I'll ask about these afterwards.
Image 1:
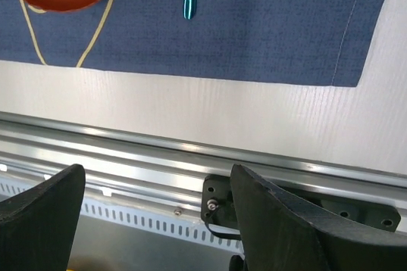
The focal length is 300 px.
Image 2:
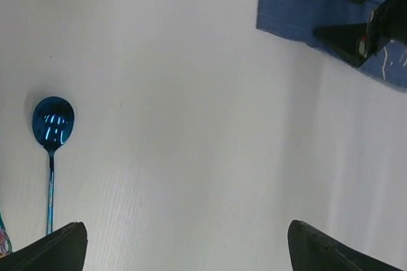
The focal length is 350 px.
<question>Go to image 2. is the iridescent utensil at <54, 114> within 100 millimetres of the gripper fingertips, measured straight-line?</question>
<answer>No</answer>
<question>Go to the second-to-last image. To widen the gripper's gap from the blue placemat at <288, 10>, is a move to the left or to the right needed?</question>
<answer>Left</answer>
